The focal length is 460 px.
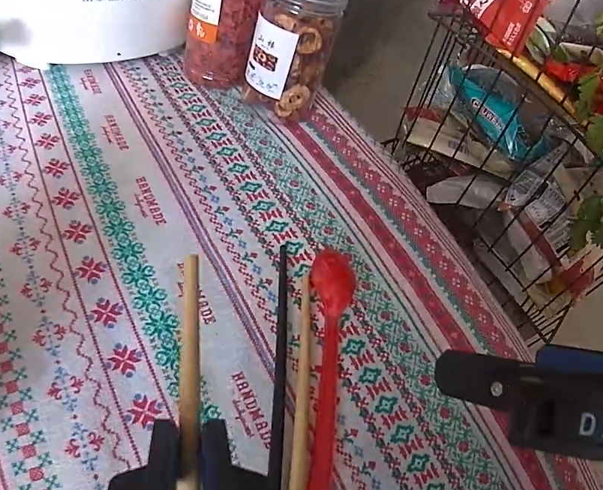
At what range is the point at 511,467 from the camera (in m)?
0.225

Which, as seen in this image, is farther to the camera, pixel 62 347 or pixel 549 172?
pixel 549 172

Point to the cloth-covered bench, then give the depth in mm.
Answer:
(88,237), 241 mm

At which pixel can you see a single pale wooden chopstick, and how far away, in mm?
(187, 357), 136 mm

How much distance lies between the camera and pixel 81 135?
0.951 feet

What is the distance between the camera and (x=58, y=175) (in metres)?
0.263

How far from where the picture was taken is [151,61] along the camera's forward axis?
37.1cm

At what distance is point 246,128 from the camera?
1.127ft

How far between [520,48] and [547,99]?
0.167 feet

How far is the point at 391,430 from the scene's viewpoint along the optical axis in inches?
8.80

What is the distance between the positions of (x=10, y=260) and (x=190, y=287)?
138 millimetres

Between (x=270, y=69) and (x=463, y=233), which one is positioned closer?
(x=270, y=69)

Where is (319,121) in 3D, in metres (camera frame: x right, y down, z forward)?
(0.018, -0.103, 0.379)

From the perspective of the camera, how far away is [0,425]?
0.162 meters

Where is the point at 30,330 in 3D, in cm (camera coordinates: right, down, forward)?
(-13.3, 4.0, 19.6)

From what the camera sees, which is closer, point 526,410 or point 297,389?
point 526,410

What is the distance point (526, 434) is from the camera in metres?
0.122

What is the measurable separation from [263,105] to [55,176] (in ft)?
0.552

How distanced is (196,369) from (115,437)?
0.081 metres
